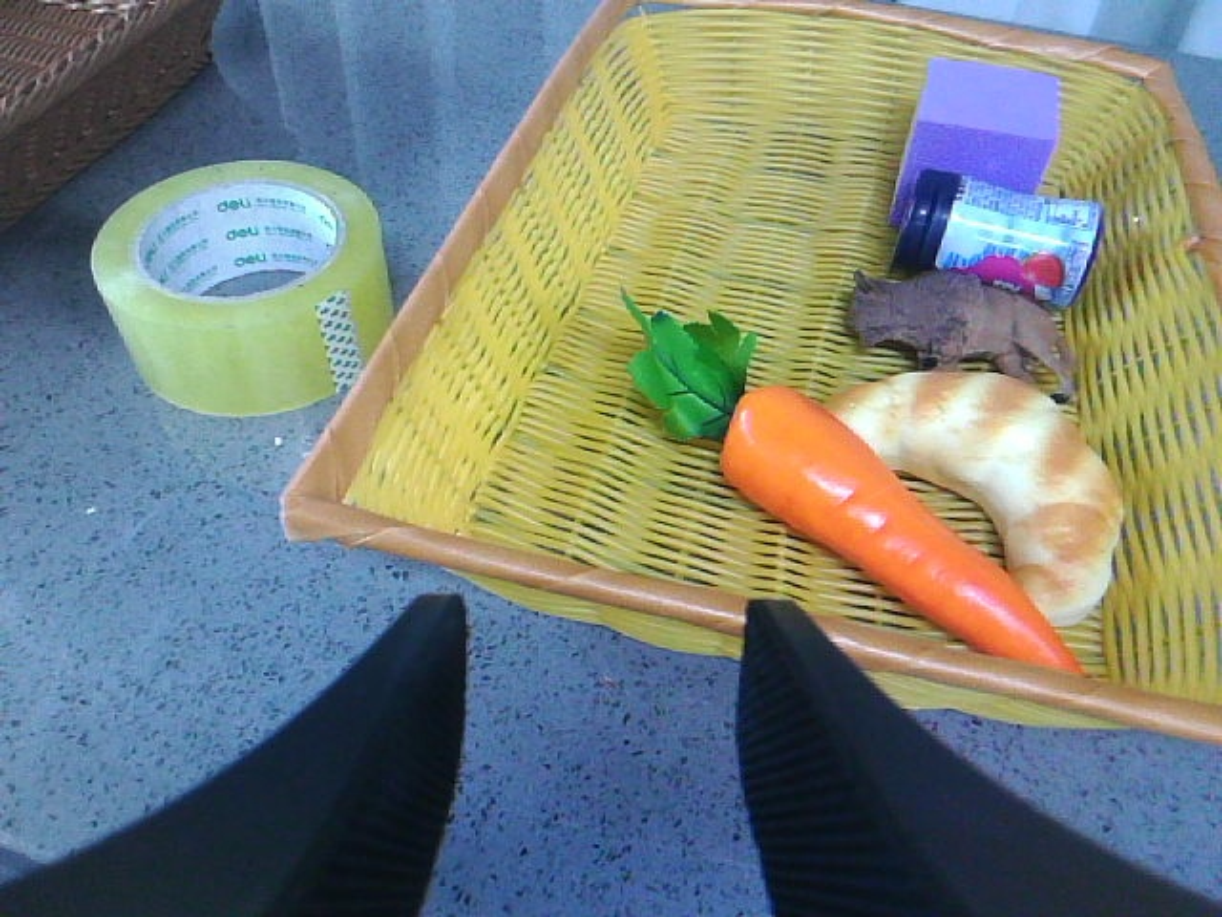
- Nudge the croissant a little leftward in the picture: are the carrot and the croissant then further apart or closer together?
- Closer together.
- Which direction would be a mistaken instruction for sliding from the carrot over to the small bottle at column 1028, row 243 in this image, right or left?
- Left.
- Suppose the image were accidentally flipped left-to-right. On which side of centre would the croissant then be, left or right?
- Left.
